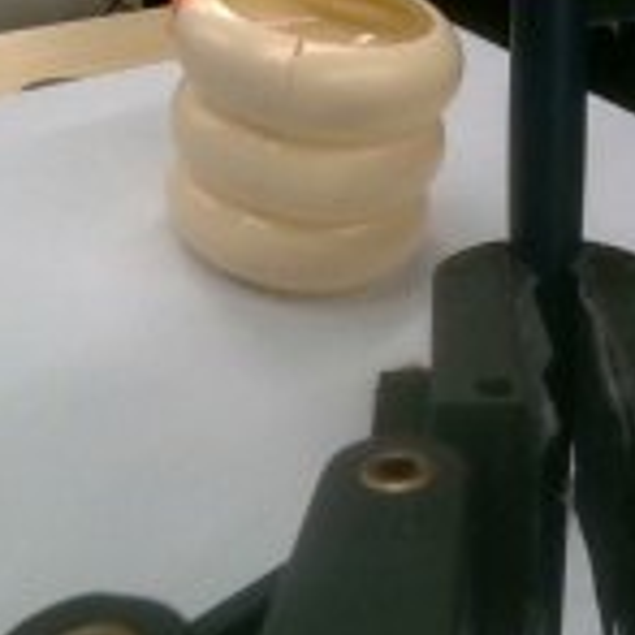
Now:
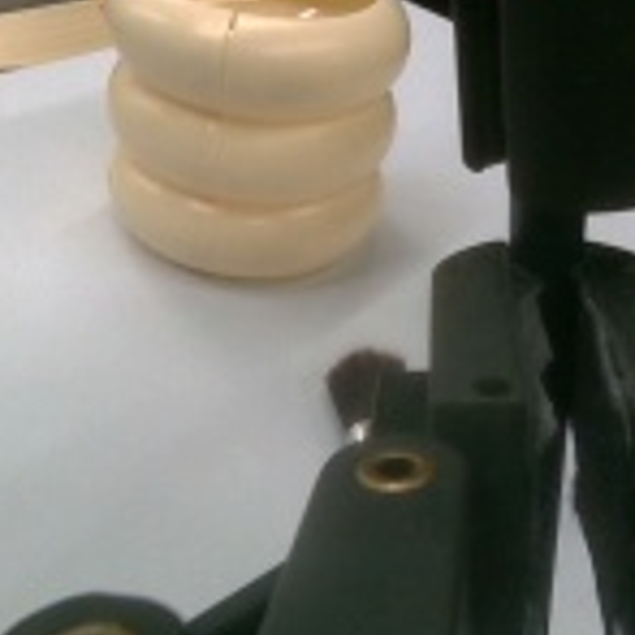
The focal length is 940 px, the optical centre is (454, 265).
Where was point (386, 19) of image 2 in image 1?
[441, 48]
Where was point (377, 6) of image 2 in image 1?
[433, 35]
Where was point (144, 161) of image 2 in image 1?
[204, 176]
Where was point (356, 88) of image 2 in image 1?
[410, 113]
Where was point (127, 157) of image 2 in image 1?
[185, 172]
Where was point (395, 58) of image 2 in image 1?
[448, 85]
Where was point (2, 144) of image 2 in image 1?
[60, 154]
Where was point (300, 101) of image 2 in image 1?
[357, 124]
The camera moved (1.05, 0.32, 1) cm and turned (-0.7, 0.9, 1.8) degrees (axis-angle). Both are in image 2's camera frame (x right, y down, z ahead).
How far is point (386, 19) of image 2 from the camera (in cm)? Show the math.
Match in image 1: (441, 48)
Lens distortion: small
Corrected for the turn = (441, 48) rotated by (0.7, -0.9, -1.8) degrees = (419, 37)
Shift in x = 419 − 386 = 33 px
Pixels from centre = 419 − 454 = -35 px
Depth = (focal length × move right − pixels from centre × move ahead) ÷ shift = (940 × 1.05 − (-35) × 1) ÷ 33 = (987 − (-35)) ÷ 33 = 1022 ÷ 33 = 31.0 cm
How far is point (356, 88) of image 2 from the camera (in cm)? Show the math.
Match in image 1: (410, 113)
Lens distortion: small
Corrected for the turn = (410, 113) rotated by (0.7, -0.9, -1.8) degrees = (390, 103)
Shift in x = 390 − 356 = 34 px
Pixels from centre = 390 − 454 = -64 px
Depth = (focal length × move right − pixels from centre × move ahead) ÷ shift = (940 × 1.05 − (-64) × 1) ÷ 34 = (987 − (-64)) ÷ 34 = 1051 ÷ 34 = 30.9 cm
